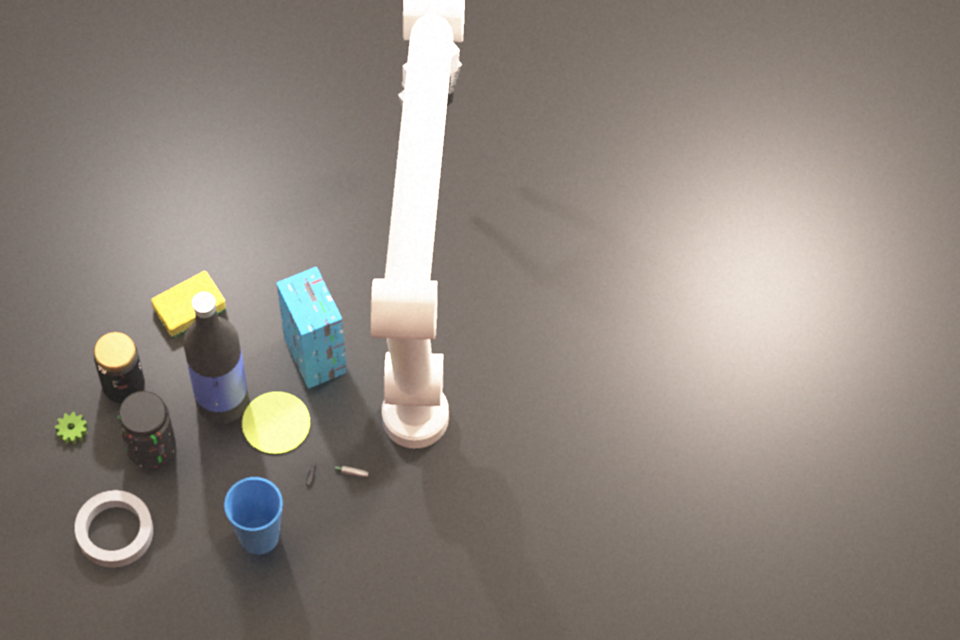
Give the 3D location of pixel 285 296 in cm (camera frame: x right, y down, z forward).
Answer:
(-26.9, -3.3, 363.7)

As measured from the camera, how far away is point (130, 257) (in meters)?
3.858

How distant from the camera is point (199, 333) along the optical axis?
11.608ft

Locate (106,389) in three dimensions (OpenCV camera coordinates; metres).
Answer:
(-0.528, 0.098, 3.718)

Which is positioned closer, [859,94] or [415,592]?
[415,592]

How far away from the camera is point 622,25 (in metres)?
4.048

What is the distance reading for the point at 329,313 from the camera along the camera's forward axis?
11.894ft

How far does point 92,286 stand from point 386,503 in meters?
0.553

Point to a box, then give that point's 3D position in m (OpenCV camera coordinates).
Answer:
[312,327], at (-0.230, 0.010, 3.615)

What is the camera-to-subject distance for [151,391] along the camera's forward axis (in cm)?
375.8

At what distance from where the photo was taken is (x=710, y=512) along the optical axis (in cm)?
367.7

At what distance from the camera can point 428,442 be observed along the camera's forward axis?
370.8cm

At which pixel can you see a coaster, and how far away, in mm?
[276,422], 3732 mm

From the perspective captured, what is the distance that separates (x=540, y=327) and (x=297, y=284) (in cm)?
38.2

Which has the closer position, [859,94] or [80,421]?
[80,421]

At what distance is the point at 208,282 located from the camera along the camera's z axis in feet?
12.481

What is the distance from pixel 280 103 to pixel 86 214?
34.1 cm

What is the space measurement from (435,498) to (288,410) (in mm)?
249
